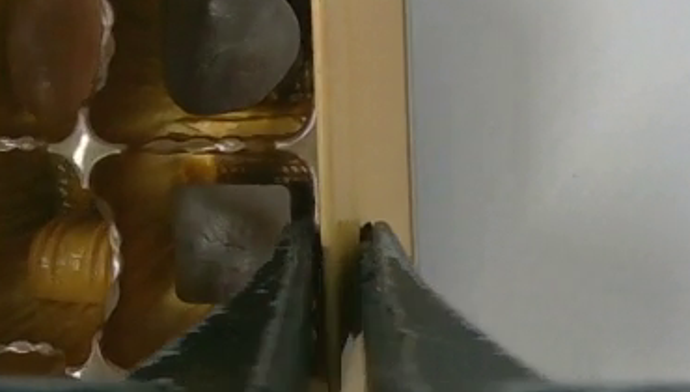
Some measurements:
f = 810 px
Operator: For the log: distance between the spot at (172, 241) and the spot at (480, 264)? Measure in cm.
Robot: roughly 7.7 centimeters
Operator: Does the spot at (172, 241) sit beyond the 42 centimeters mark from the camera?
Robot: no
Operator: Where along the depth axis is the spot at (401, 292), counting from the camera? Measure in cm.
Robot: roughly 10.6 centimeters
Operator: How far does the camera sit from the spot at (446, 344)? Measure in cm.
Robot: roughly 8.9 centimeters
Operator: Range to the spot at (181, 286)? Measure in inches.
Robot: roughly 7.1 inches
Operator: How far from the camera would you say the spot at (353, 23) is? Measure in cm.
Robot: roughly 15.0 centimeters
